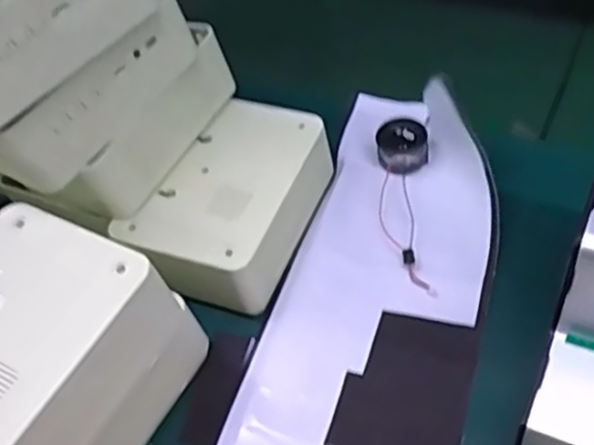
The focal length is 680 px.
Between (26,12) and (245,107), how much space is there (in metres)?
0.18

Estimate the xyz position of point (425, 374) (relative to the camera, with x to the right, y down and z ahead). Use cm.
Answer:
(8.0, 9.4, 41.3)

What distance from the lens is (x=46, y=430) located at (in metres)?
0.32

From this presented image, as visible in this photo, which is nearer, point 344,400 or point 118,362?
point 118,362

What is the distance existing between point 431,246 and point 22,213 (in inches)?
9.92

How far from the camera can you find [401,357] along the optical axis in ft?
1.38

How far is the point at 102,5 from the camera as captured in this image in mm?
385

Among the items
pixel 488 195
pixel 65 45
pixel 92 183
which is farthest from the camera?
pixel 488 195

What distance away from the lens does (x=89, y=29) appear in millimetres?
384

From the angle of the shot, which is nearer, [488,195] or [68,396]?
[68,396]

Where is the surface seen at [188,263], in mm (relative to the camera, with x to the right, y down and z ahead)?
(-65, 25, 421)

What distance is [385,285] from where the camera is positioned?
44.9cm

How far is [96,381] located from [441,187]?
0.27m

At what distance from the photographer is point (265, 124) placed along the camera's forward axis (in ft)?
1.61

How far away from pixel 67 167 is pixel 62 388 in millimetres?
146

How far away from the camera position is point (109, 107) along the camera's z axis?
415mm

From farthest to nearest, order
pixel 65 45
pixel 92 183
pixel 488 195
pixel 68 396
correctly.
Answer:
pixel 488 195 → pixel 92 183 → pixel 65 45 → pixel 68 396

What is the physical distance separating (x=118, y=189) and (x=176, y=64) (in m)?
0.09

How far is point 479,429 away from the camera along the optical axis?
1.270ft

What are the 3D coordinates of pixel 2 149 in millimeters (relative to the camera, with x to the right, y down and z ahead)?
(-153, -38, 374)

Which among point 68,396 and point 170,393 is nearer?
point 68,396

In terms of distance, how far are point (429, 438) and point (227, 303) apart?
0.491ft

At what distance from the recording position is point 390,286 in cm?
44.9
